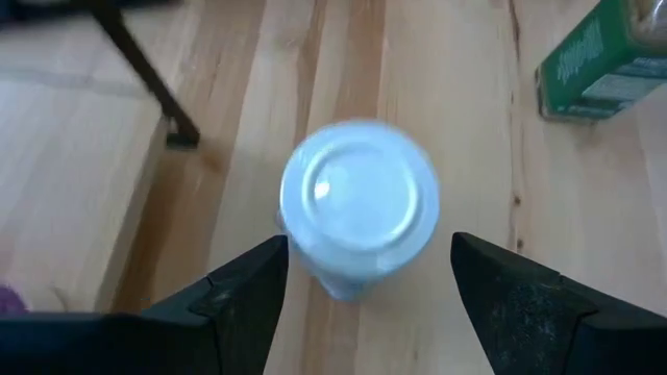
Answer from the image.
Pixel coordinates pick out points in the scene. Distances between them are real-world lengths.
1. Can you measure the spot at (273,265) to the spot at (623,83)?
210 millimetres.
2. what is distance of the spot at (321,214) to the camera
90 millimetres.
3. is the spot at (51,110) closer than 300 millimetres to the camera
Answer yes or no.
Yes.
